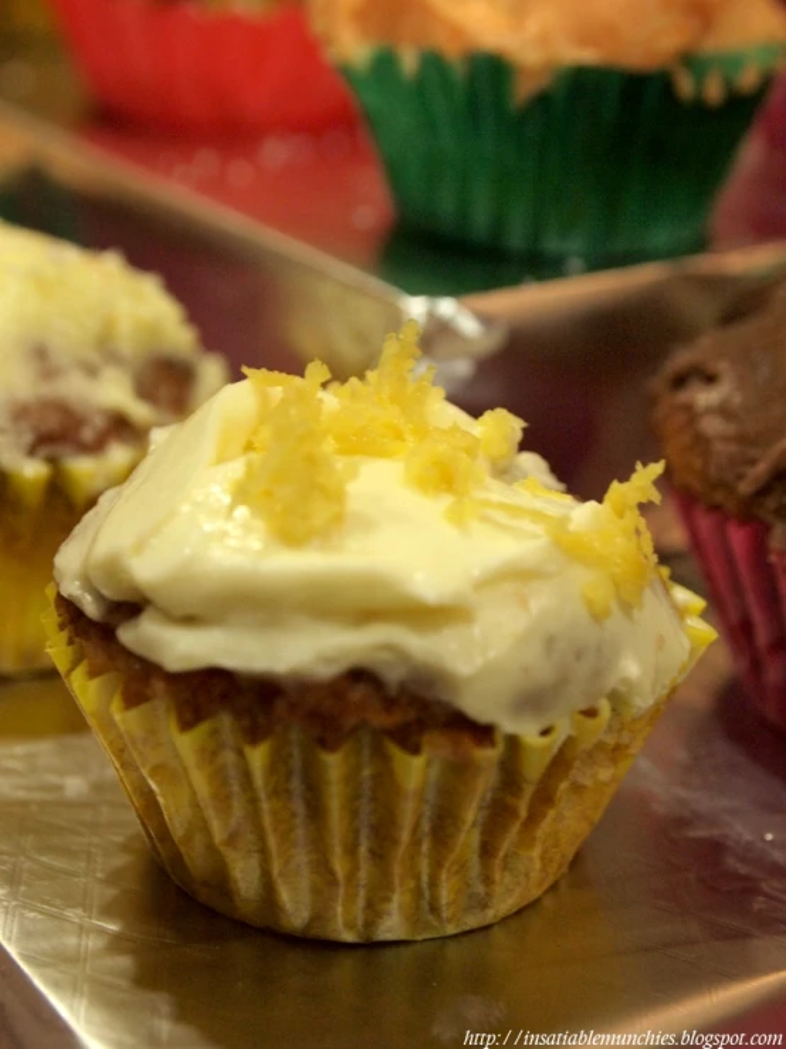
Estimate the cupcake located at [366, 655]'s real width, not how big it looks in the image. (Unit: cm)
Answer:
6.3 cm
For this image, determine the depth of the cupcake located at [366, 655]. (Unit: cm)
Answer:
20.0 cm
